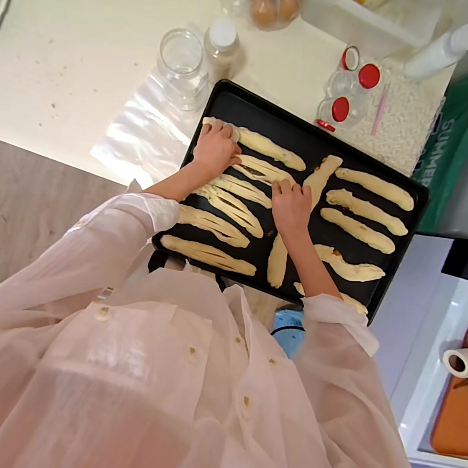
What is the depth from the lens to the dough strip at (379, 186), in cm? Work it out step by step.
Opposite edges: (337, 168), (413, 205)
True size across the line of sight ≈ 20.9 cm
Size in the image = sqrt((413 - 337)^2 + (205 - 168)^2) = 85 px
Focal length ≈ 240 px
Depth = focal length * true size / size in the image = 240 * 20.9 / 85 = 59.0 cm
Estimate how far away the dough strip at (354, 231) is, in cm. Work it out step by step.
Opposite edges: (320, 210), (395, 250)
True size across the line of sight ≈ 21.4 cm
Size in the image = sqrt((395 - 320)^2 + (250 - 210)^2) = 85 px
Depth = focal length * true size / size in the image = 240 * 21.4 / 85 = 60.4 cm
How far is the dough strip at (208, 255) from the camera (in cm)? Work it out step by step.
Opposite edges: (161, 237), (255, 272)
True size across the line of sight ≈ 23.5 cm
Size in the image = sqrt((255 - 161)^2 + (272 - 237)^2) = 100 px
Depth = focal length * true size / size in the image = 240 * 23.5 / 100 = 56.4 cm
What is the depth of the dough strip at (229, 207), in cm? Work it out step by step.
Opposite edges: (201, 187), (263, 233)
True size across the line of sight ≈ 18.0 cm
Size in the image = sqrt((263 - 201)^2 + (233 - 187)^2) = 77 px
Depth = focal length * true size / size in the image = 240 * 18.0 / 77 = 56.1 cm
